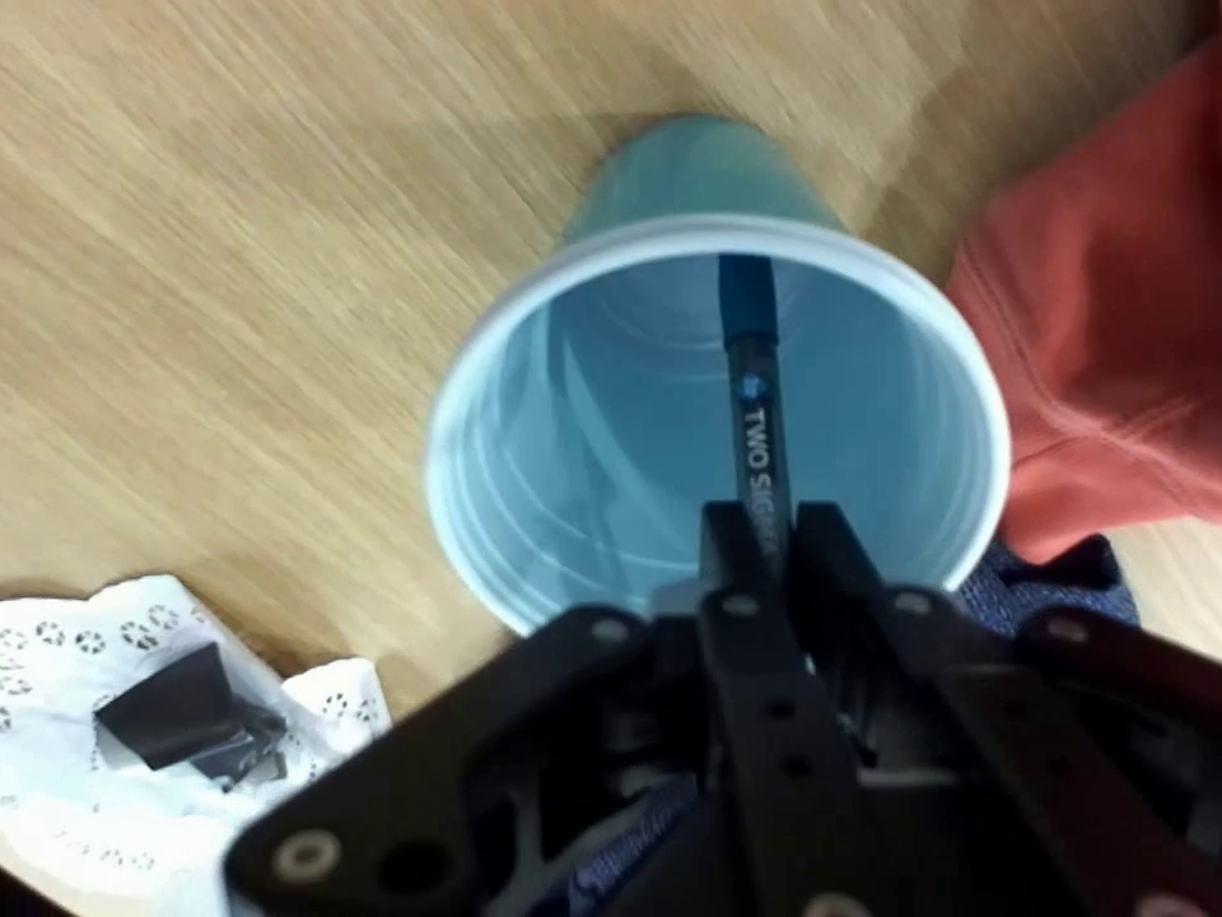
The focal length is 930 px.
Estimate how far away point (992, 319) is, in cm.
23.1
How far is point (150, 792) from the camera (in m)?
0.393
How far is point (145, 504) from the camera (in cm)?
32.2
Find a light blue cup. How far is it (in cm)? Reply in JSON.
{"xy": [583, 428], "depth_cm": 20.7}
